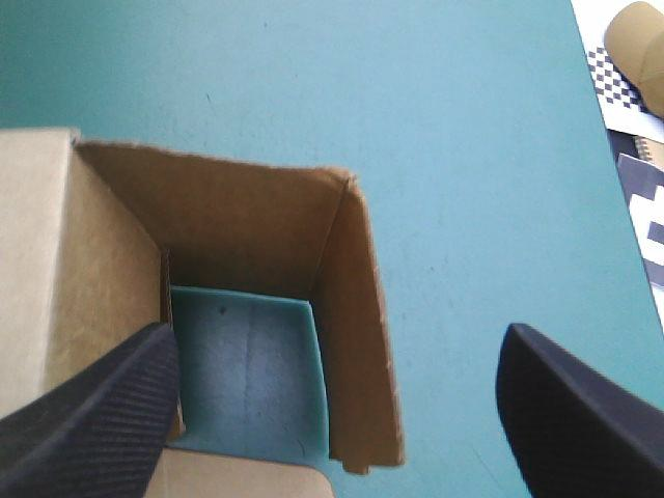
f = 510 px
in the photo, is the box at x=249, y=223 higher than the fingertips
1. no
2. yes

2

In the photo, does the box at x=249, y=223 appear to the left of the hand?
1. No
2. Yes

2

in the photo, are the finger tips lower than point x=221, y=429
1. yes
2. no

2

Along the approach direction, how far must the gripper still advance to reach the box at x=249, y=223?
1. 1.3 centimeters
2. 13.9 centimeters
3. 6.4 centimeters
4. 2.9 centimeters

2

